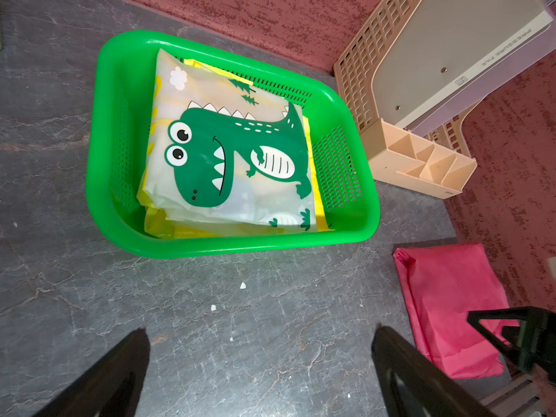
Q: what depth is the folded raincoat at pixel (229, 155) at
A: approximately 29.6 centimetres
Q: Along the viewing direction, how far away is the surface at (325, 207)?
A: approximately 44.2 centimetres
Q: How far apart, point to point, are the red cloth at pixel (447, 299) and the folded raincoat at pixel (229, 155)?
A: approximately 47.4 centimetres
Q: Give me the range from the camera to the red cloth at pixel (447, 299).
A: approximately 46.8 centimetres
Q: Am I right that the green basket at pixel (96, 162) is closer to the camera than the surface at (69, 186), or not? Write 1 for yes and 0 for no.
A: 1
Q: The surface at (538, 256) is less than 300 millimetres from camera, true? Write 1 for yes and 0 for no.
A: 0
